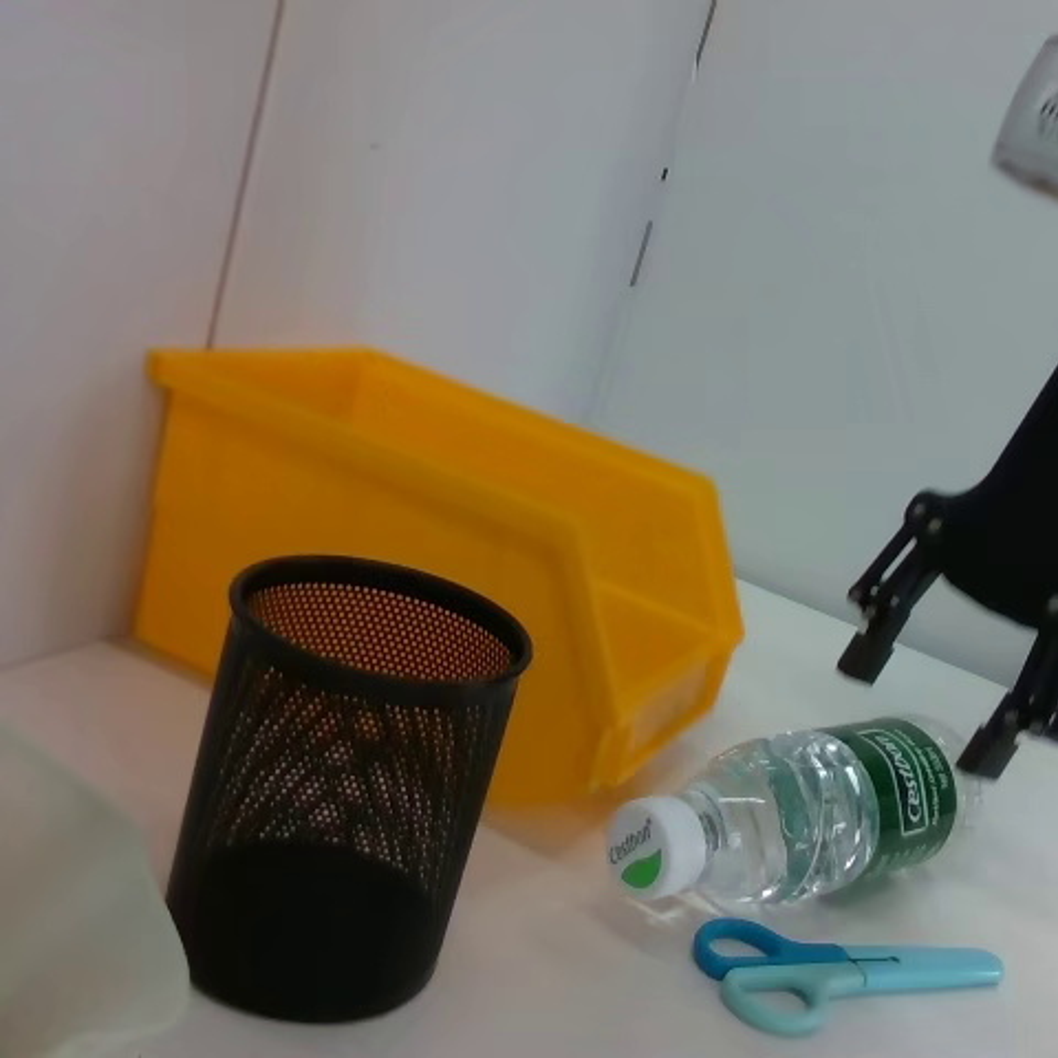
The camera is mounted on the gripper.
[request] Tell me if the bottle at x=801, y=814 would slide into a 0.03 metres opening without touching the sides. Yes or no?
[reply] No
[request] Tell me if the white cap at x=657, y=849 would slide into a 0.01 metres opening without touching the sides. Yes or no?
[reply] No
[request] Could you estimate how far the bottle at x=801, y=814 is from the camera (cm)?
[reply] 47.3 centimetres
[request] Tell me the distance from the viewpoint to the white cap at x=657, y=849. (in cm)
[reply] 43.1 centimetres
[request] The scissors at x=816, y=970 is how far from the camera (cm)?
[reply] 44.9 centimetres
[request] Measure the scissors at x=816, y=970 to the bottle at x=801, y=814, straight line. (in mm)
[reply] 53 millimetres
